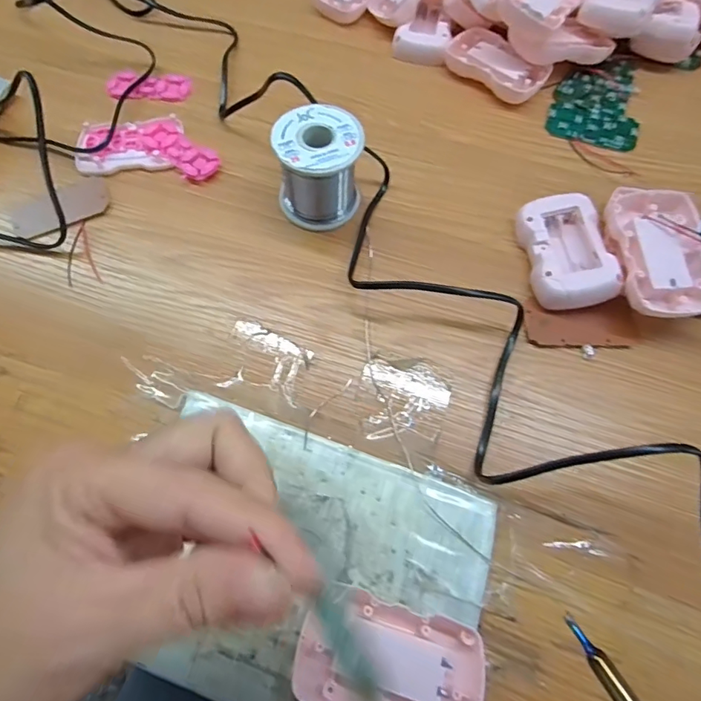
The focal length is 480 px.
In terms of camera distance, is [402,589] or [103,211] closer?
[402,589]

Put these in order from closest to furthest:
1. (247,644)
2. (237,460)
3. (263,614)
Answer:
1. (263,614)
2. (237,460)
3. (247,644)

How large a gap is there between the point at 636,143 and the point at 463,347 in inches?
9.55

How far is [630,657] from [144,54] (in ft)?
1.87

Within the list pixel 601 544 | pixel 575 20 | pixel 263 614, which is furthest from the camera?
pixel 575 20

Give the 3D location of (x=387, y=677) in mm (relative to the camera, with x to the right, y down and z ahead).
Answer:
(18, 160, 245)

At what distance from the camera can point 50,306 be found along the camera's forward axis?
0.33 metres

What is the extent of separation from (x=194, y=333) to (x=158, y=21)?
0.35 meters

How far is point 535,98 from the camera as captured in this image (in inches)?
16.47

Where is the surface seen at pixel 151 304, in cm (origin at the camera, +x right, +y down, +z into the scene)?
(-14.3, -3.4, 33.7)

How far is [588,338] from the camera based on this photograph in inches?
13.18

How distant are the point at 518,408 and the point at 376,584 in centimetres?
13.8

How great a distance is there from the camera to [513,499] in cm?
29.6

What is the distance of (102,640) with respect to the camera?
116mm

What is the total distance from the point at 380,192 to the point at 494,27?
0.22 m

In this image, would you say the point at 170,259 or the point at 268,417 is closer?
the point at 268,417

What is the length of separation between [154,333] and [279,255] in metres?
0.11

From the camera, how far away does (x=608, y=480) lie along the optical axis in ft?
1.00

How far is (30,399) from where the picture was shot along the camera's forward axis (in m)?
0.31

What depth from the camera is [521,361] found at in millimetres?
326

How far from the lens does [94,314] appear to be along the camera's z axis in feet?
1.08

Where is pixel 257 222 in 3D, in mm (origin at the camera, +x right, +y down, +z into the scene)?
(-73, -100, 366)

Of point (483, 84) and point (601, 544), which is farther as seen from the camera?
point (483, 84)
